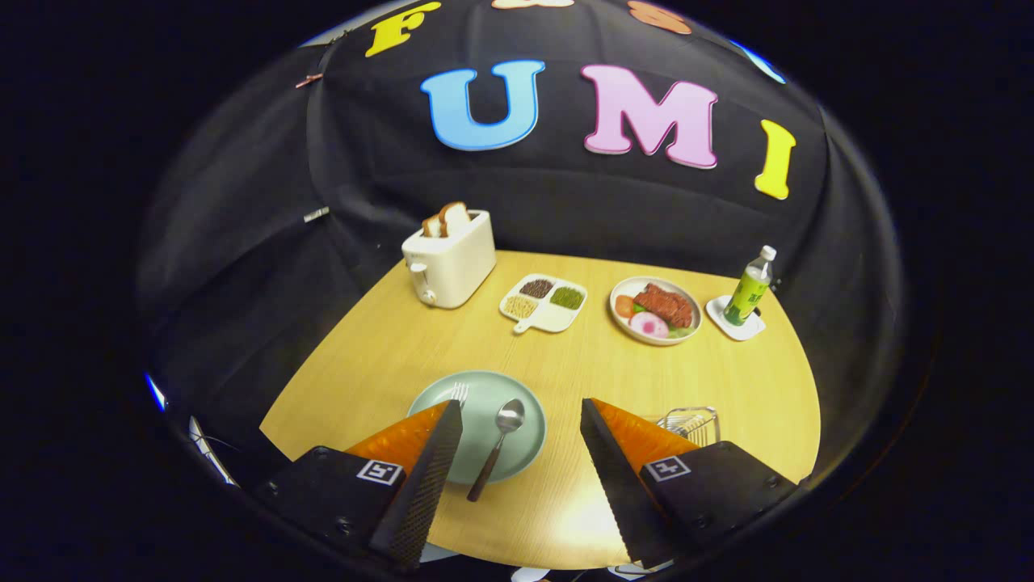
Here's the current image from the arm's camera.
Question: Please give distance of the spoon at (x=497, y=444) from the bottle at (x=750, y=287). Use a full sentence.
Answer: A string stretched from the spoon to the bottle would measure 54.4 cm.

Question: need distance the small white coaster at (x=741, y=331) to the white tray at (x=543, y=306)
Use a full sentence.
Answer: The distance from the small white coaster to the white tray is 45.4 cm.

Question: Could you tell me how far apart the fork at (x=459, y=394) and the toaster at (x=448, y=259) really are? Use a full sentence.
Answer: The real-world distance between the fork and the toaster is approximately 28.8 cm.

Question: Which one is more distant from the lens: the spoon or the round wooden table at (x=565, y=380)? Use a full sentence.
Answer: Measured from the camera, the farther of the spoon and the round wooden table is the round wooden table.

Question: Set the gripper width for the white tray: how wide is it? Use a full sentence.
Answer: The real width of the white tray is roughly 17.7 cm.

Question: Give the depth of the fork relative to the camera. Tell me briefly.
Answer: The depth of the fork is 38.8 cm.

